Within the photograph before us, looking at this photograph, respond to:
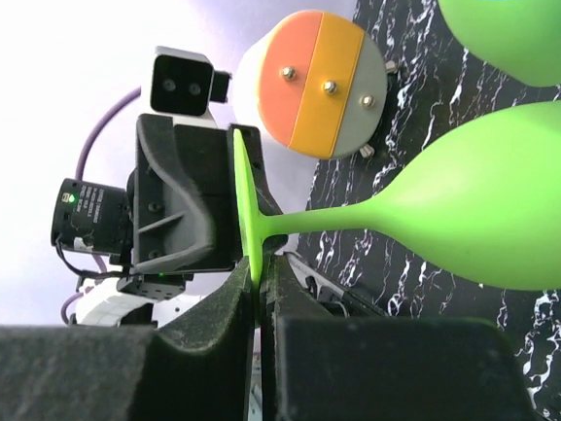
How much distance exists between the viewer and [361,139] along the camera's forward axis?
673 millimetres

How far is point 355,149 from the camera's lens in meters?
0.674

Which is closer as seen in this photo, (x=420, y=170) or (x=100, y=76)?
(x=420, y=170)

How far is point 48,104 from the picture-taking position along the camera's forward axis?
72.7 cm

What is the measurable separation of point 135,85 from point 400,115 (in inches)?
20.51

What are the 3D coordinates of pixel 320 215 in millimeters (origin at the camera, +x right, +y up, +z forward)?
(16, -2, 152)

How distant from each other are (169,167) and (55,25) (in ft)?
2.258

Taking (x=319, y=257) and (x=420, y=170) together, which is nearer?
(x=420, y=170)

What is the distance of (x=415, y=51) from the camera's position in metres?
0.656

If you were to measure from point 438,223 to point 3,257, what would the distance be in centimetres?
85.9

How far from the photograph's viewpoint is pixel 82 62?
28.95 inches

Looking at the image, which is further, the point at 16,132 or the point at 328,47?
the point at 16,132

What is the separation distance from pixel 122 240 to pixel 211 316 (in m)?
0.257

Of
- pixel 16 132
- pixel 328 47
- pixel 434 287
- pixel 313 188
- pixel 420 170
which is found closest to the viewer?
pixel 420 170

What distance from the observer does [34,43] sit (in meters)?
0.702

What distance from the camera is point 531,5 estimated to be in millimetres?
198

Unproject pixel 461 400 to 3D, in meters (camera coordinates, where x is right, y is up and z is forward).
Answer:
(0.014, -0.015, 0.030)

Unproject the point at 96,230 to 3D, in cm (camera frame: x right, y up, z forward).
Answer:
(-14.5, -1.6, 30.2)

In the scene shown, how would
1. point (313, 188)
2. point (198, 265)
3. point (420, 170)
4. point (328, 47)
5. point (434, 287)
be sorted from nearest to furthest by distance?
1. point (420, 170)
2. point (198, 265)
3. point (434, 287)
4. point (328, 47)
5. point (313, 188)

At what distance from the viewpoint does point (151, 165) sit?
22.6cm

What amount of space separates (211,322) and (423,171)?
10.7cm

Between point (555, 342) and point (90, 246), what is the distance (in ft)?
1.449

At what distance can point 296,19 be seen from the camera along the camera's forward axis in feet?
1.957
